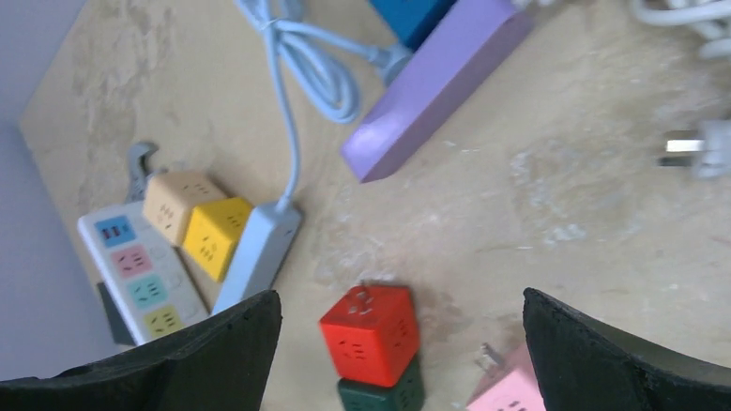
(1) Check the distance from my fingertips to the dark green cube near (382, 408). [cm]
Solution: 22.2 cm, roughly.
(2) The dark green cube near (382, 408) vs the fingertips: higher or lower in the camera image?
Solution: In the camera image, the dark green cube near (382, 408) appears lower than the fingertips.
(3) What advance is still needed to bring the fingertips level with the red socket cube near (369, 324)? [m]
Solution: Still 0.084 m.
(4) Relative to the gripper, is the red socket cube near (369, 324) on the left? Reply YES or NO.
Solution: YES
